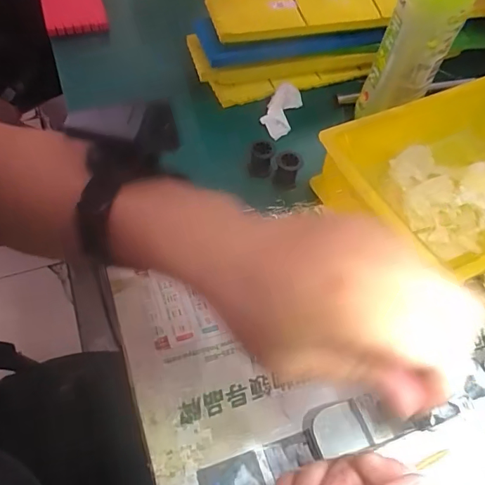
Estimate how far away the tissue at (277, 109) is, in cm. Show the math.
Edges: (295, 86), (270, 136)
Real span ≈ 6.6 cm
Span in the image = sqrt((295 - 270)^2 + (136 - 86)^2) = 56 px
Focal length ≈ 450 px
Distance = focal length * real span / span in the image = 450 * 6.6 / 56 = 53.0 cm
